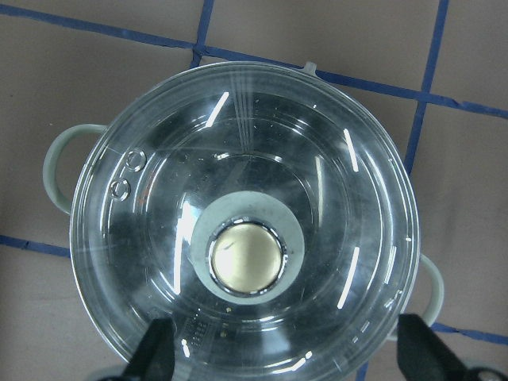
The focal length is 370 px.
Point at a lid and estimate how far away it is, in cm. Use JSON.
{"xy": [244, 208], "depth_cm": 21.6}
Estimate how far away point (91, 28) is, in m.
0.38
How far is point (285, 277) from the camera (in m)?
0.21
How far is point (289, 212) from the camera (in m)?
0.23
